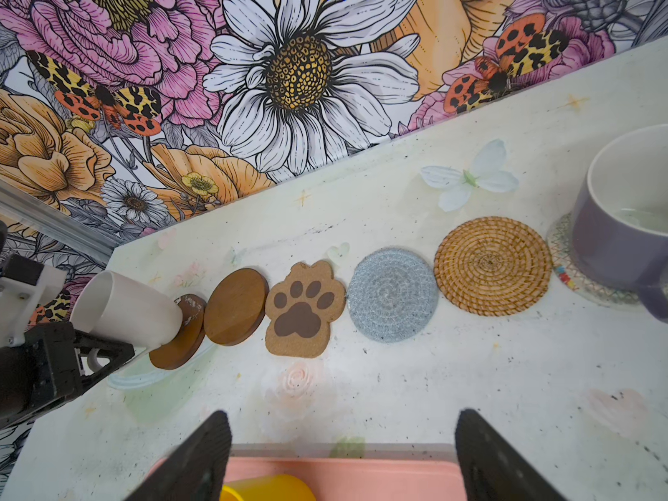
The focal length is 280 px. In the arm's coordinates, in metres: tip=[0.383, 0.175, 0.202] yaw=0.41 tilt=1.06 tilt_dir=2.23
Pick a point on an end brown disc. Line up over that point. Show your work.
End brown disc: pixel (235, 308)
Where the gripper would land: (431, 437)
Offset right in the picture ~ -0.245 m
Offset up in the picture ~ 0.152 m
Picture right, in the arm's axes = (cos(yaw), sin(yaw)) = (cos(0.41), sin(0.41)) = (0.917, 0.399)
Picture up, in the arm's axes = (-sin(yaw), cos(yaw)) = (-0.399, 0.917)
Move = offset right * picture right + offset up * picture up = -0.245 * (0.917, 0.399) + 0.152 * (-0.399, 0.917) = (-0.285, 0.042) m
Target = tip + move = (0.383, 0.175) + (-0.285, 0.042) = (0.098, 0.217) m
Distance to move = sqrt((-0.285)**2 + 0.042**2) = 0.288 m
Lined up already (within 0.02 m)? 0.288 >= 0.02, so no
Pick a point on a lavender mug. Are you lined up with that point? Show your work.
Lavender mug: pixel (664, 202)
Where the gripper would land: (431, 437)
Offset right in the picture ~ 0.218 m
Offset up in the picture ~ 0.154 m
Picture right, in the arm's axes = (cos(yaw), sin(yaw)) = (cos(0.41), sin(0.41)) = (0.917, 0.399)
Picture up, in the arm's axes = (-sin(yaw), cos(yaw)) = (-0.399, 0.917)
Move = offset right * picture right + offset up * picture up = 0.218 * (0.917, 0.399) + 0.154 * (-0.399, 0.917) = (0.138, 0.228) m
Target = tip + move = (0.383, 0.175) + (0.138, 0.228) = (0.521, 0.403) m
Distance to move = sqrt(0.138**2 + 0.228**2) = 0.267 m
Lined up (within 0.02 m)? 0.267 >= 0.02, so no
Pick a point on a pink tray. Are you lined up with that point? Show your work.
Pink tray: pixel (338, 479)
Where the gripper would land: (431, 437)
Offset right in the picture ~ -0.088 m
Offset up in the picture ~ -0.029 m
Picture right, in the arm's axes = (cos(yaw), sin(yaw)) = (cos(0.41), sin(0.41)) = (0.917, 0.399)
Picture up, in the arm's axes = (-sin(yaw), cos(yaw)) = (-0.399, 0.917)
Move = offset right * picture right + offset up * picture up = -0.088 * (0.917, 0.399) + (-0.029) * (-0.399, 0.917) = (-0.069, -0.062) m
Target = tip + move = (0.383, 0.175) + (-0.069, -0.062) = (0.314, 0.113) m
Distance to move = sqrt((-0.069)**2 + (-0.062)**2) = 0.093 m
Lined up (within 0.02 m)? 0.093 >= 0.02, so no
